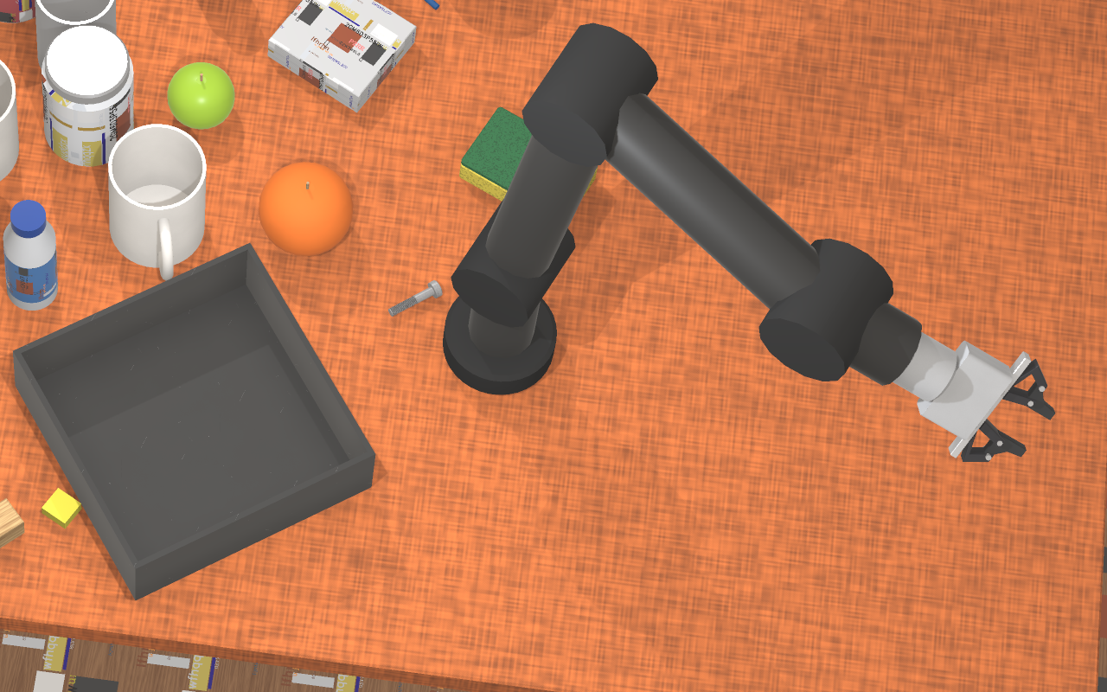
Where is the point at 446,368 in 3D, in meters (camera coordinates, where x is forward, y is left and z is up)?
(3.452, 0.094, -0.019)

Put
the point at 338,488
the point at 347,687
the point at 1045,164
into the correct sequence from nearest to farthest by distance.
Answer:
the point at 338,488 → the point at 1045,164 → the point at 347,687

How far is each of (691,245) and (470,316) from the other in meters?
0.238

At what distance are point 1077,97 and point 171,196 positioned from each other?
0.841 m

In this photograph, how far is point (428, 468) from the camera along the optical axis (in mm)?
3408

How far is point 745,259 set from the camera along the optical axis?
3.003m

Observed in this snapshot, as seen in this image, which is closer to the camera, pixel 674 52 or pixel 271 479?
pixel 271 479

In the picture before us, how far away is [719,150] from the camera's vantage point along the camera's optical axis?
11.724ft

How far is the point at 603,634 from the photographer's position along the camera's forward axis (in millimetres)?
3355

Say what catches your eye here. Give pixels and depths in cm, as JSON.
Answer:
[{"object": "block", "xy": [61, 508], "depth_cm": 334.7}, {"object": "bottle", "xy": [30, 257], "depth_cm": 335.2}]

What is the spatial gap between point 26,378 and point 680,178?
66.2 cm

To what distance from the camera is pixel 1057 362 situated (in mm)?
3510

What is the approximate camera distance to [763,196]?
11.669ft

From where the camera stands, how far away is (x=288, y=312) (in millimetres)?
3384

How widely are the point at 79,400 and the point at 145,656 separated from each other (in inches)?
29.08

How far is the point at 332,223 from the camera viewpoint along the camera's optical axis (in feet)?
11.269

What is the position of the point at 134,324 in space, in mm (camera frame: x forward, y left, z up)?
(3416, 364, 18)

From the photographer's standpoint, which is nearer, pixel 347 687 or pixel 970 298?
pixel 970 298
